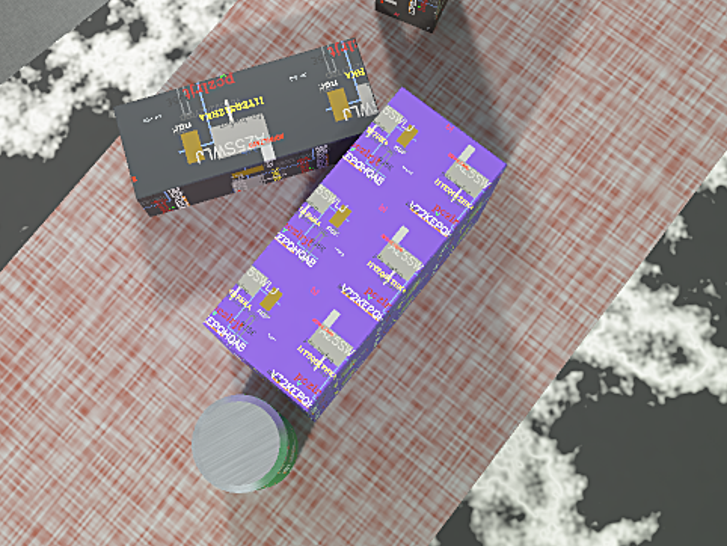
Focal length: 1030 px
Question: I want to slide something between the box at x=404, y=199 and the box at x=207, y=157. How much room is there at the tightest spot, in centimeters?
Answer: approximately 0.8 centimetres

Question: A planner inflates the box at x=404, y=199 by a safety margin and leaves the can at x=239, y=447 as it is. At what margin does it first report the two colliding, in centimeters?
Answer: approximately 1.0 centimetres

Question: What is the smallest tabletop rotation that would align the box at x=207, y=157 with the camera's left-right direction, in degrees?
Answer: approximately 17°

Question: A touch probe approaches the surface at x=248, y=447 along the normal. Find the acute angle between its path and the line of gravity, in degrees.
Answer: approximately 0°

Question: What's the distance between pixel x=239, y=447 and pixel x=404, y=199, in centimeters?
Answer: approximately 16.6 centimetres

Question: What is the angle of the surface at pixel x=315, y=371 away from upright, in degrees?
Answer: approximately 90°

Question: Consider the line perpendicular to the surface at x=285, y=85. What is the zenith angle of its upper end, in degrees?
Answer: approximately 0°

